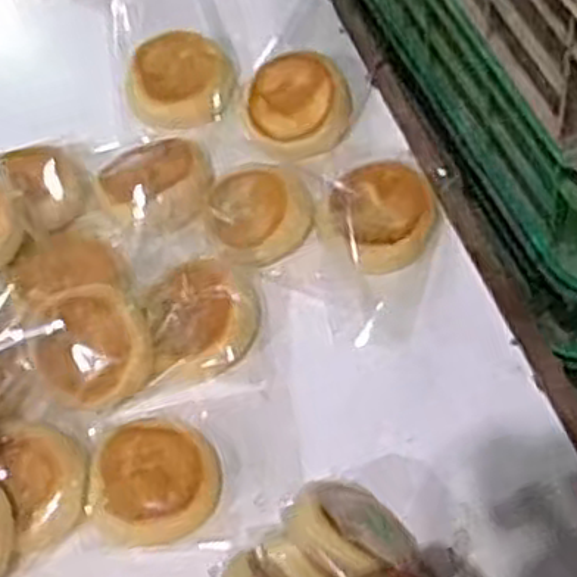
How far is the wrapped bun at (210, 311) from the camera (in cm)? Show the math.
Opposite edges: (202, 258), (202, 377)
True size ≈ 9.7 cm
Size in pixels = 377 − 258 = 119 px
Focal length ≈ 970 px
Distance = focal length × true size ÷ size in pixels = 970 × 9.7 ÷ 119 = 79.1 cm
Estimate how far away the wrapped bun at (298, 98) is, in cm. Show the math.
Opposite edges: (244, 105), (352, 105)
True size ≈ 9.7 cm
Size in pixels = 352 − 244 = 108 px
Distance = focal length × true size ÷ size in pixels = 970 × 9.7 ÷ 108 = 87.1 cm
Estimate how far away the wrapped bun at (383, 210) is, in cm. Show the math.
Opposite edges: (382, 160), (382, 274)
True size ≈ 9.6 cm
Size in pixels = 274 − 160 = 114 px
Distance = focal length × true size ÷ size in pixels = 970 × 9.6 ÷ 114 = 81.7 cm
